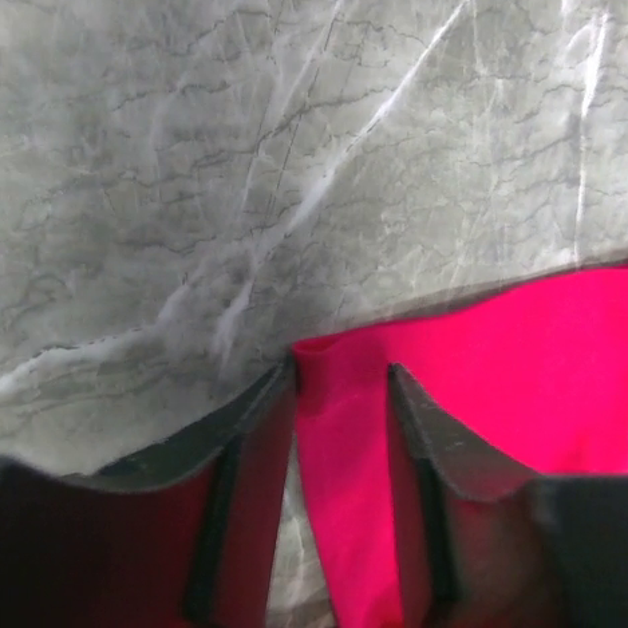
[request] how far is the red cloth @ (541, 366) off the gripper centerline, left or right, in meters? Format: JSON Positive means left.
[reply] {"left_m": -0.077}
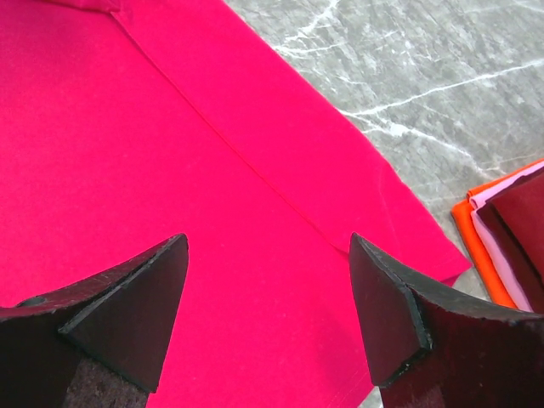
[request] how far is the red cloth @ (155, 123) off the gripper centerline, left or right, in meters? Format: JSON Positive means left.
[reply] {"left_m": 0.112}
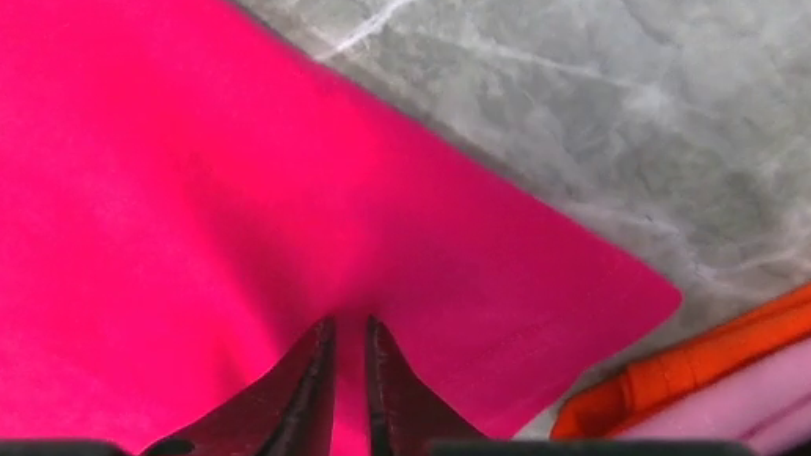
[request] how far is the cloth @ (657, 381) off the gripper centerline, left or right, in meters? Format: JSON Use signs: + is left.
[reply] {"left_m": -0.079}
